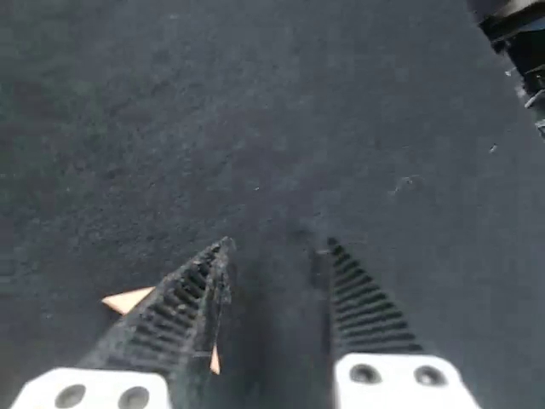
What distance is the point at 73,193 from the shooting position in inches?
5.74

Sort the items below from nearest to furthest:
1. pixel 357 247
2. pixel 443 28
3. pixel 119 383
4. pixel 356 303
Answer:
pixel 119 383
pixel 356 303
pixel 357 247
pixel 443 28

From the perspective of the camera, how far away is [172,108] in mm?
164

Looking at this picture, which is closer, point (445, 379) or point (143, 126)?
point (445, 379)

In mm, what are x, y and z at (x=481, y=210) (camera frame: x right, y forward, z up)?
(122, 221, -7)

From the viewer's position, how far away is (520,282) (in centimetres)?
22.5

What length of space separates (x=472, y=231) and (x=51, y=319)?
8.16 inches

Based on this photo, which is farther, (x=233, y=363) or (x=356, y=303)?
(x=233, y=363)

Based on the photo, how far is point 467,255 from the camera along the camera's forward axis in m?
0.213

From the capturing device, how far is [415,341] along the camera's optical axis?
0.288ft

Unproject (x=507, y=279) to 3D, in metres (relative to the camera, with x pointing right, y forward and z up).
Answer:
(0.137, 0.221, -0.046)

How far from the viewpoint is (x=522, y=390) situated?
0.704 ft

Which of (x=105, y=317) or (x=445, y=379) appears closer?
(x=445, y=379)

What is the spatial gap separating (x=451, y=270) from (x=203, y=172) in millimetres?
141

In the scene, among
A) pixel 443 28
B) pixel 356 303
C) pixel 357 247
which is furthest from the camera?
pixel 443 28

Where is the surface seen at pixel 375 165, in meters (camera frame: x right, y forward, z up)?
(0.055, 0.198, 0.017)

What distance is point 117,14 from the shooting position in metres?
0.161

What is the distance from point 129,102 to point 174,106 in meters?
0.018

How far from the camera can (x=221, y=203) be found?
0.166 metres

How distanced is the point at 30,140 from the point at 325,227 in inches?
4.99

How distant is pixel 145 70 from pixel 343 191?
105 mm

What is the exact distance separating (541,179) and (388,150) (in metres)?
0.117

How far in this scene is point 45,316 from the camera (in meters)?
0.137
